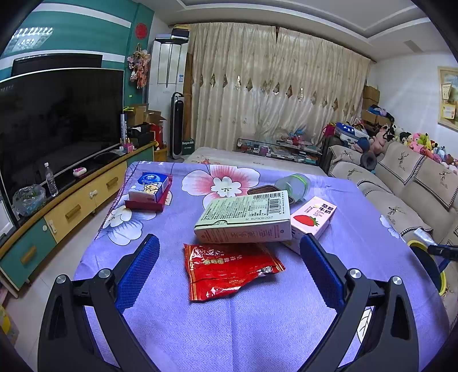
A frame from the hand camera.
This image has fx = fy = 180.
### If the pink strawberry milk box @ (313, 219) were knocked straight sideways toward the closer of the photo's left and right edges, which edge would it head for, right or left?
right

### If a hand at the photo's centre retreats from the red box @ (145, 205), does it go right or left?
right

